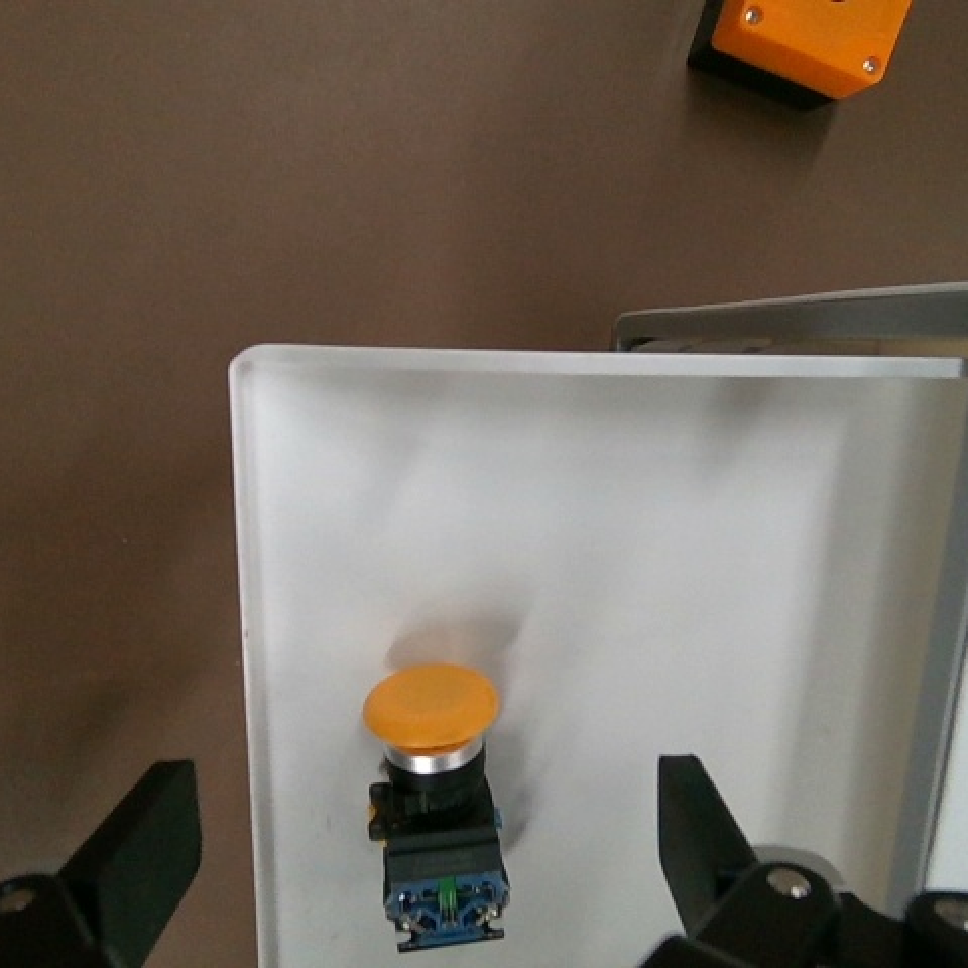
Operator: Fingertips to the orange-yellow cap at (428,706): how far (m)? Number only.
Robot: 0.058
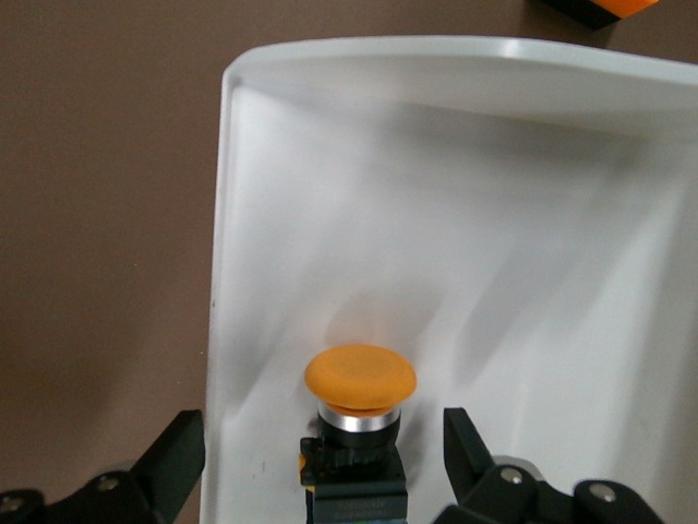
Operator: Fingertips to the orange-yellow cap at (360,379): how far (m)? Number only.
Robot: 0.027
